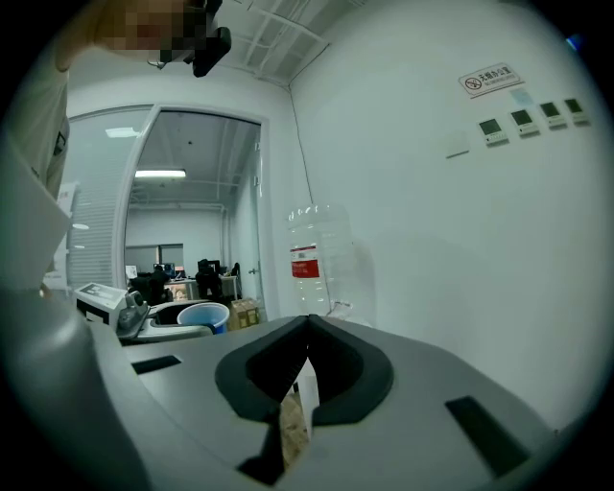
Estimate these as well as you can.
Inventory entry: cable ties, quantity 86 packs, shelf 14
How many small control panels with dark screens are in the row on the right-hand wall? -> Four
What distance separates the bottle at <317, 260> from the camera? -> About 1.5 feet
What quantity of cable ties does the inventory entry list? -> 86 packs
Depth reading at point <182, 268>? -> About 11.0 feet
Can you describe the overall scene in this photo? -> This is a wide-angle view of an indoor space with white walls, with part of a grey and black gripper in the foreground. A large clear plastic container with a red label stands by the wall, and a blue bin is to its left. Through a doorway there is another room with desks and a ceiling light.
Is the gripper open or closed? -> Closed or nearly closed
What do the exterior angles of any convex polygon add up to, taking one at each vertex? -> They add up to 360 degrees.
